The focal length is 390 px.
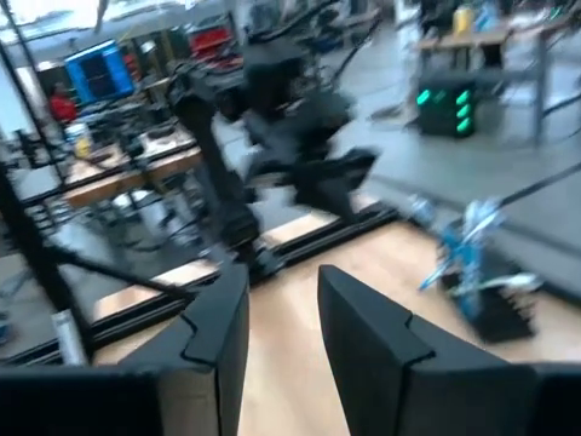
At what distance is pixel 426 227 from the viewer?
87.5cm

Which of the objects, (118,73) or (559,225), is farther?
(118,73)

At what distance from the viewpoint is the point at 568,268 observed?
192.1 cm

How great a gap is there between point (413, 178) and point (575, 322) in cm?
261.7

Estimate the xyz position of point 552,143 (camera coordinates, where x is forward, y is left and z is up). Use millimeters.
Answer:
(3144, -1963, 563)

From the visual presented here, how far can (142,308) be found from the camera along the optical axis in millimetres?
791

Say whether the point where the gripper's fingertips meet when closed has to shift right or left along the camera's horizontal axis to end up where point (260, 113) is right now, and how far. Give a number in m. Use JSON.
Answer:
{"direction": "left", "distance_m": 0.036}

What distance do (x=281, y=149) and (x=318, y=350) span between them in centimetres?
36.0

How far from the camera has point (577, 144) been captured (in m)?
3.028

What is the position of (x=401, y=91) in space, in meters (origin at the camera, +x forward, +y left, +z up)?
(5.427, -1.473, 1.706)

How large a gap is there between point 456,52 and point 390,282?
12.706 ft

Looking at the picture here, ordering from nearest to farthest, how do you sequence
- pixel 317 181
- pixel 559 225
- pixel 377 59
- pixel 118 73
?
pixel 317 181 → pixel 559 225 → pixel 118 73 → pixel 377 59

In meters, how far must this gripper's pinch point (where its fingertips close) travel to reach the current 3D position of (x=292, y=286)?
0.697

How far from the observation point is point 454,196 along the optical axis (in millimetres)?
2731

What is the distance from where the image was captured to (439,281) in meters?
0.720

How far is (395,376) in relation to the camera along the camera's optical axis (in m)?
0.066

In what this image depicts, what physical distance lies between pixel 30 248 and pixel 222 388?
0.713m

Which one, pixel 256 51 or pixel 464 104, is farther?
pixel 464 104

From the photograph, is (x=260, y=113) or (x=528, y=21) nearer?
(x=260, y=113)

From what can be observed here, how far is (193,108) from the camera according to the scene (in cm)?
70.8

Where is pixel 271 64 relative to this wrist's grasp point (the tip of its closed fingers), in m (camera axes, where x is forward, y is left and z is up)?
(0.315, 0.021, 0.184)

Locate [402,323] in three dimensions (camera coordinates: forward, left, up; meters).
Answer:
(0.074, -0.020, -0.019)

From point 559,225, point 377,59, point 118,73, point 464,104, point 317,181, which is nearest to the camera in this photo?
point 317,181

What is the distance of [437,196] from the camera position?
2779 mm

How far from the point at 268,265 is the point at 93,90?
3.034m

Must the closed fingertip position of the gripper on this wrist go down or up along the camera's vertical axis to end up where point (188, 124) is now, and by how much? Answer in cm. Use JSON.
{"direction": "up", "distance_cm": 19.4}

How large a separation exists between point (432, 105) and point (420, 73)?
14.87 inches
